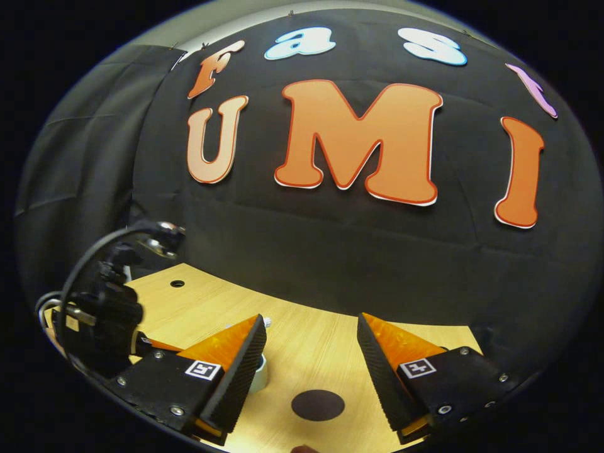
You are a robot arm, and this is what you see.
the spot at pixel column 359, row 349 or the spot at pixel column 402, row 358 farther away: the spot at pixel column 359, row 349
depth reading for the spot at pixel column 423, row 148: 31.0 centimetres
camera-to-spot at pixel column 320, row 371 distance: 31.6 centimetres
